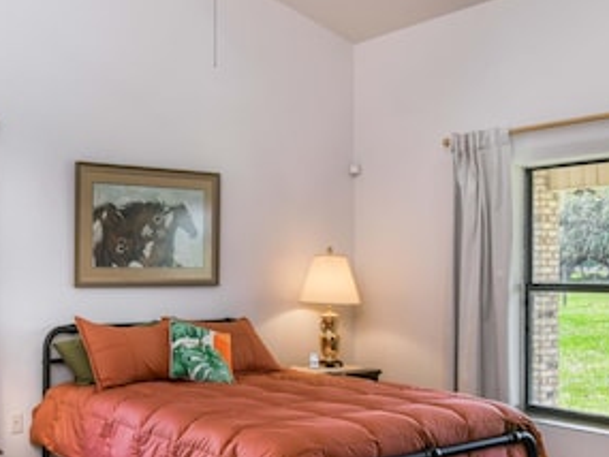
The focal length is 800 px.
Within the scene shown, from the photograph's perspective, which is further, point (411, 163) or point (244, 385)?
point (411, 163)

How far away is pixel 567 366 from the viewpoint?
512 cm

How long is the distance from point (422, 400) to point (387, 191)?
2.38m

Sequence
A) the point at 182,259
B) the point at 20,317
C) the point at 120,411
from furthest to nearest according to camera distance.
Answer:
1. the point at 182,259
2. the point at 20,317
3. the point at 120,411

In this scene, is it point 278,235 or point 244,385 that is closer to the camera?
point 244,385

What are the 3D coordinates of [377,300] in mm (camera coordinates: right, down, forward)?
(508, 530, 5955)

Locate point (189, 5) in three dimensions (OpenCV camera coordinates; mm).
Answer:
(-752, -1418, 5226)

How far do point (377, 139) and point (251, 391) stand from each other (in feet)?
8.47

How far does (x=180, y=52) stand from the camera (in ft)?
16.9

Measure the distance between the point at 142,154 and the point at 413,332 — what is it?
2229 mm

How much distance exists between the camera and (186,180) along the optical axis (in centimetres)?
510

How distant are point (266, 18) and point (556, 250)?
7.95ft

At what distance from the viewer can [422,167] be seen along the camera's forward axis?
225 inches

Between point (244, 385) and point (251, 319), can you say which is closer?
point (244, 385)

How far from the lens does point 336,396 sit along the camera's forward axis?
3.92 metres

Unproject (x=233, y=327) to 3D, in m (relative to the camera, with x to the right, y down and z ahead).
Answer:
(-0.44, 0.62, 4.98)

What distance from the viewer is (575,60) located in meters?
5.00

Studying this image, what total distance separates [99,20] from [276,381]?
2374mm

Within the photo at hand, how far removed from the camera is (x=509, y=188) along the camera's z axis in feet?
17.0

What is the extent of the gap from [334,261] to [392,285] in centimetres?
51

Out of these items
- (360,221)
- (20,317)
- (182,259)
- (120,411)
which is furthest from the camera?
(360,221)

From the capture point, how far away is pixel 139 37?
495 centimetres

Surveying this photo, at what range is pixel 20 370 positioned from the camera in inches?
169
